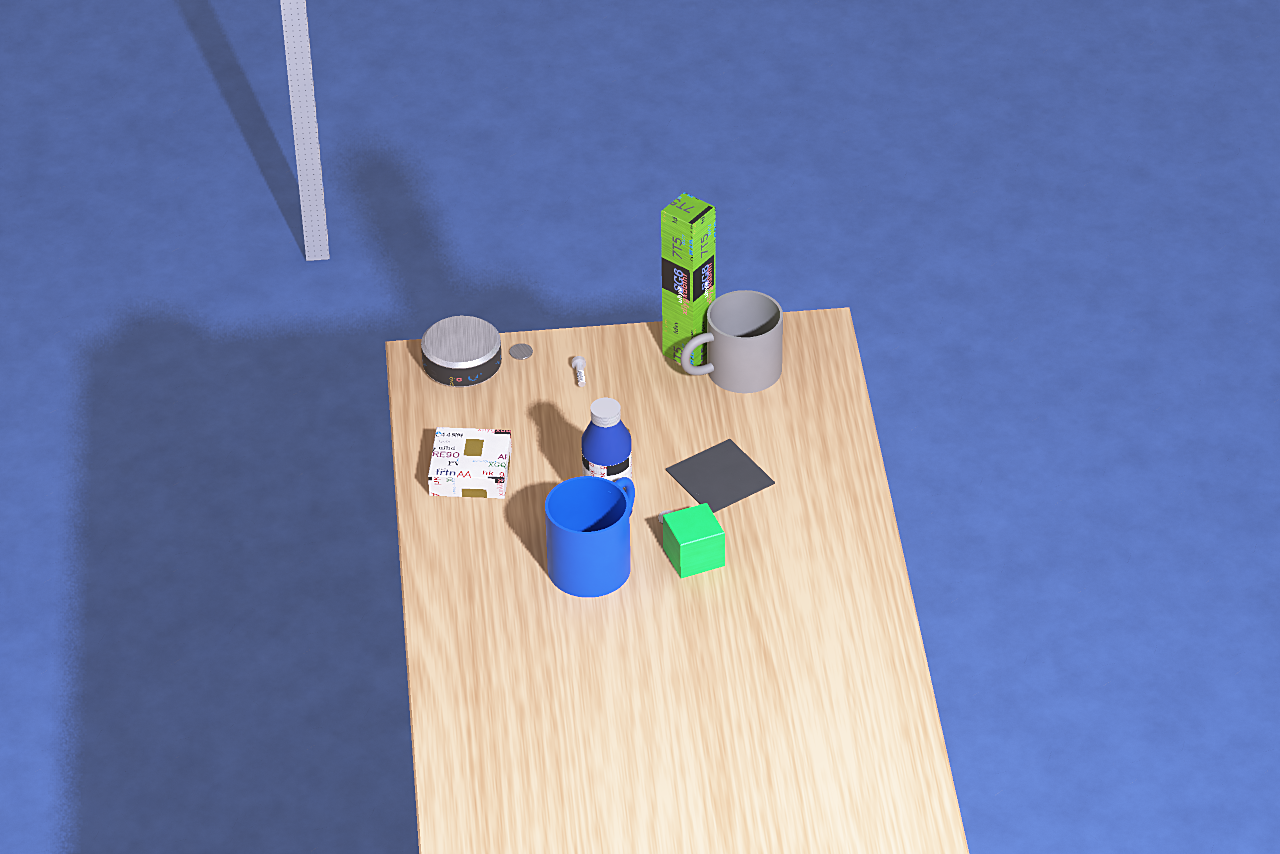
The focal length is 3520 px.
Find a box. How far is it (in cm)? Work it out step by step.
Position in the image: (470, 462)
Endpoints: (431, 461), (509, 464)
Size in the image = √((509 − 431)² + (464 − 461)²) = 78 px
True size ≈ 8.2 cm
Depth = focal length × true size / size in the image = 3520 × 8.2 / 78 = 370.1 cm
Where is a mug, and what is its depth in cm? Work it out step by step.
Position in the image: (589, 535)
Endpoints: (587, 597), (590, 476)
Size in the image = √((590 − 587)² + (597 − 476)²) = 121 px
True size ≈ 12.1 cm
Depth = focal length × true size / size in the image = 3520 × 12.1 / 121 = 352.0 cm
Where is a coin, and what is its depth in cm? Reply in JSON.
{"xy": [521, 351], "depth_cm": 379.1}
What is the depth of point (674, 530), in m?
3.515
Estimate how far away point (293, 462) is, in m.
4.966
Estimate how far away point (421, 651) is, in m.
3.461
